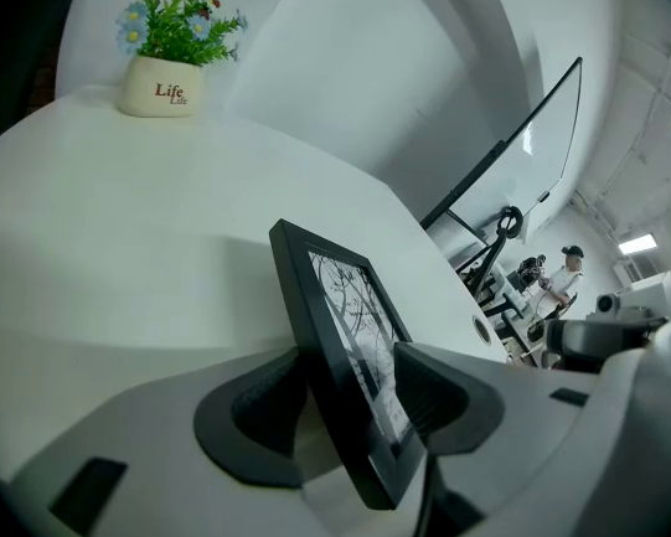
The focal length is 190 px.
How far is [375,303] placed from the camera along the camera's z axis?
143mm

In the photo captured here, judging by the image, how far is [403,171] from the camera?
76.8 cm

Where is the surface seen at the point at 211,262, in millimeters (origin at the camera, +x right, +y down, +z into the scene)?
(-83, -3, 114)

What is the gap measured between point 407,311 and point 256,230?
17.8 cm

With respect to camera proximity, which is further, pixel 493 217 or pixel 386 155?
pixel 493 217

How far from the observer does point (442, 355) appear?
3.14 inches

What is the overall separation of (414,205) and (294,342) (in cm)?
109.3

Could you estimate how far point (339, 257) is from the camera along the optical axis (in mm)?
140

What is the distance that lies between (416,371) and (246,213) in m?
0.173

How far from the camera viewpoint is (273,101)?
378mm

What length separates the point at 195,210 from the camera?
128mm

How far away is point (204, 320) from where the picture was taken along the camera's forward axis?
0.304 ft

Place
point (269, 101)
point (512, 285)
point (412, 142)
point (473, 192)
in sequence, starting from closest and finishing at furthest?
point (269, 101)
point (473, 192)
point (412, 142)
point (512, 285)

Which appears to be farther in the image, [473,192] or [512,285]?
[512,285]

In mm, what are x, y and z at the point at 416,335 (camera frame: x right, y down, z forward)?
(85, 73, 184)

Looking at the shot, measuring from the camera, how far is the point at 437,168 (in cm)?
79.6

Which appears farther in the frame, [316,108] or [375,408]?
[316,108]

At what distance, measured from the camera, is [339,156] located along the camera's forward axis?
2.048ft

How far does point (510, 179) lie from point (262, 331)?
104.2 centimetres

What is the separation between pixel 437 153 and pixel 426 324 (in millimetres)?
879

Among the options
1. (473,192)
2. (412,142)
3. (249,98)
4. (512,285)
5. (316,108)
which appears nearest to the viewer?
(249,98)

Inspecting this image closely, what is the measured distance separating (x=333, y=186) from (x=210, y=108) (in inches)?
10.75

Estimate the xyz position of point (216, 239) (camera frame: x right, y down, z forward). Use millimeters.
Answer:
(-88, -20, 126)
